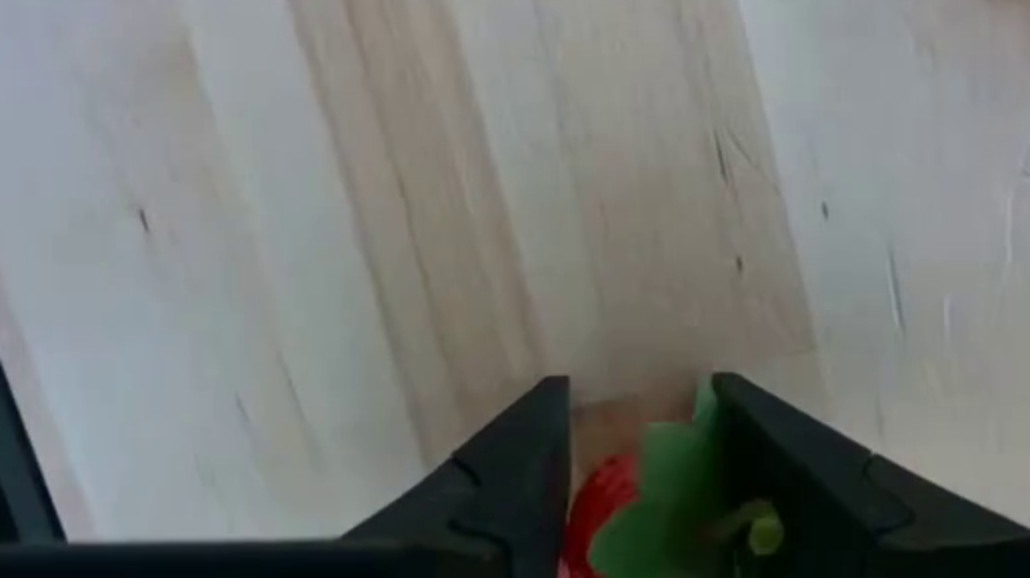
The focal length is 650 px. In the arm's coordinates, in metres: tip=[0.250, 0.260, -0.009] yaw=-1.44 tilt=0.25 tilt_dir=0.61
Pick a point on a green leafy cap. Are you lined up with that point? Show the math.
Green leafy cap: at (655, 531)
Where the gripper would land: (653, 409)
Error right in the picture ≈ 0.002 m
Error up in the picture ≈ -0.010 m
Picture right, in the arm's axes = (cos(yaw), sin(yaw)) = (cos(-1.44), sin(-1.44)) = (0.130, -0.991)
Picture up, in the arm's axes = (-sin(yaw), cos(yaw)) = (0.991, 0.130)
Move = error right × picture right + error up × picture up = 0.002 × (0.130, -0.991) + (-0.010) × (0.991, 0.130) = (-0.010, -0.003) m
Target = tip + move = (0.250, 0.260) + (-0.010, -0.003) = (0.240, 0.257) m
Length of the move = √((-0.010)² + (-0.003)²) = 0.010 m
Lined up (within 0.02 m)? 0.010 < 0.02, so yes
